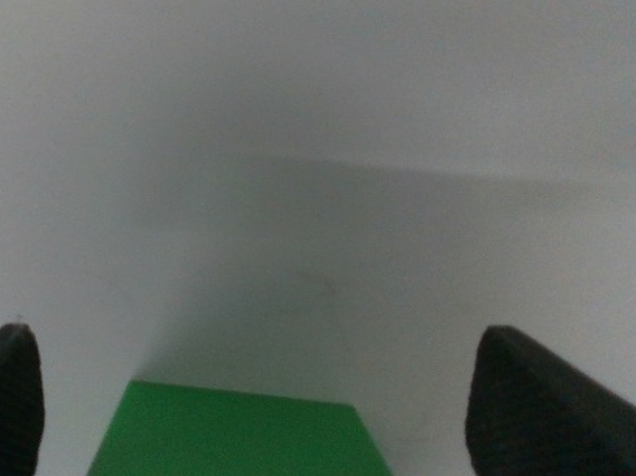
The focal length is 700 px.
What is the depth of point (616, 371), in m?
0.15
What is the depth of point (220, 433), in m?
0.14
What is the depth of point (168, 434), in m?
0.14
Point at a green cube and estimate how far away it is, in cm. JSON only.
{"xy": [246, 439], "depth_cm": 14.4}
